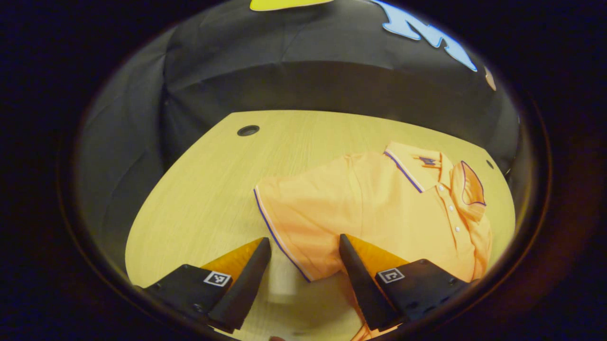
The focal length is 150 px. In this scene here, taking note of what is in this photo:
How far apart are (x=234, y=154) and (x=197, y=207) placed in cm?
14.5

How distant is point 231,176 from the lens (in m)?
0.238

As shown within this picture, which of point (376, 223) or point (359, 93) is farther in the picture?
point (359, 93)

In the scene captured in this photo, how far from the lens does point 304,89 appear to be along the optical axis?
385 mm

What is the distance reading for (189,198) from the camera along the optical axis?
0.656ft

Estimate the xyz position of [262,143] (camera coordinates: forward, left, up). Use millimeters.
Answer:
(313, 89, 76)

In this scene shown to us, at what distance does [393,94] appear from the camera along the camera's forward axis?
0.336 metres

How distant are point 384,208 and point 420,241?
7.9 cm

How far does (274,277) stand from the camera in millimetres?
125

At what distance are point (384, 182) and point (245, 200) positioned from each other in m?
0.211

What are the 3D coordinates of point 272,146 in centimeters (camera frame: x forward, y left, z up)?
(30.3, 6.3, 6.5)

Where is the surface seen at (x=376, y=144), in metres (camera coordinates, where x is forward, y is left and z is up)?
(0.304, -0.163, 0.076)

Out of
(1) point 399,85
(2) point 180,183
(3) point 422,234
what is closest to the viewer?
(3) point 422,234

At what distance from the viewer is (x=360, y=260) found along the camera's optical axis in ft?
0.303

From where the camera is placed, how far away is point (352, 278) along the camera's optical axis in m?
0.088

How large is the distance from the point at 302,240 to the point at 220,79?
0.578 m

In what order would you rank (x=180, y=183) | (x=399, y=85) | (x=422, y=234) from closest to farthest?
(x=422, y=234) < (x=180, y=183) < (x=399, y=85)

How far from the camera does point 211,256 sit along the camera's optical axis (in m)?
0.134

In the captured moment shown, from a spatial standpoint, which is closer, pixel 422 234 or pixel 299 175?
pixel 422 234

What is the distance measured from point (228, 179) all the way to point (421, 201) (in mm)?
313

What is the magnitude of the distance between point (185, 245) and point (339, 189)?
242 mm

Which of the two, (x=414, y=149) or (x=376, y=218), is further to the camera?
(x=414, y=149)

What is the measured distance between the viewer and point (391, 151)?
25.7cm
